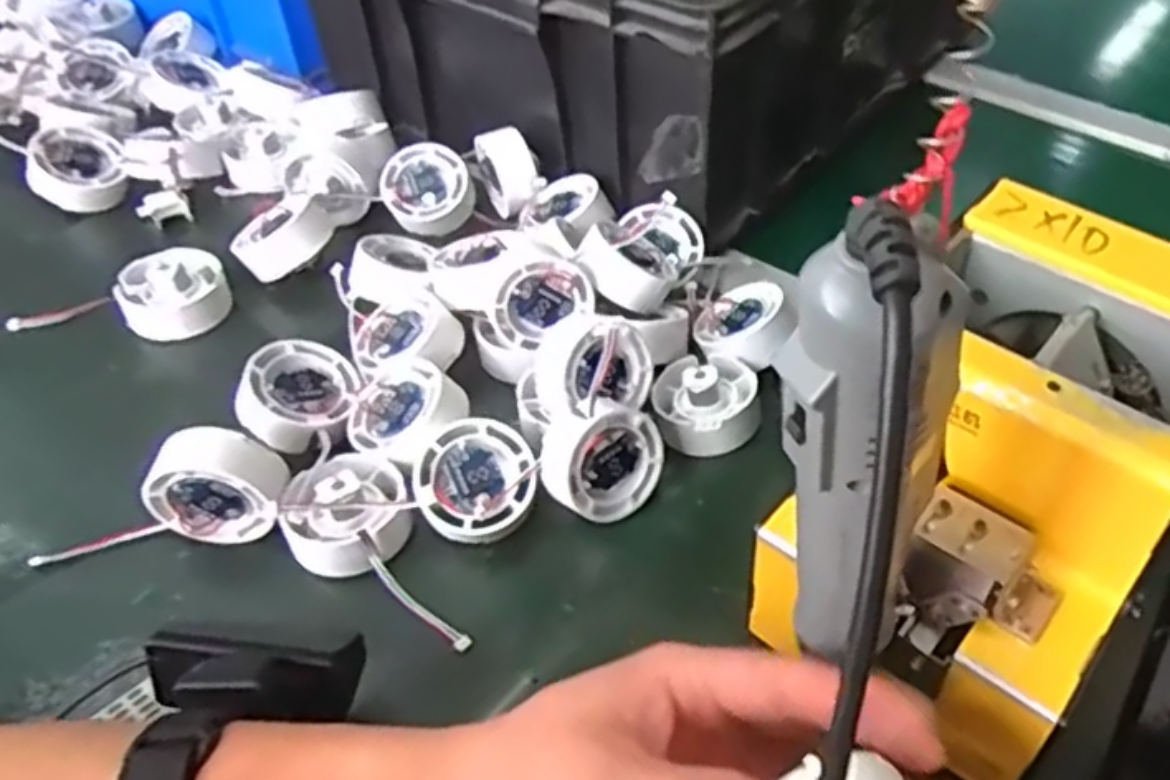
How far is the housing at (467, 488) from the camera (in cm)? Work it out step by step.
Endpoints: (474, 417), (474, 545)
Real span ≈ 6.0 cm
Span in the image = 545 - 417 = 128 px
Focal length ≈ 950 px
Depth = focal length × real span / span in the image = 950 × 6.0 / 128 = 44.5 cm
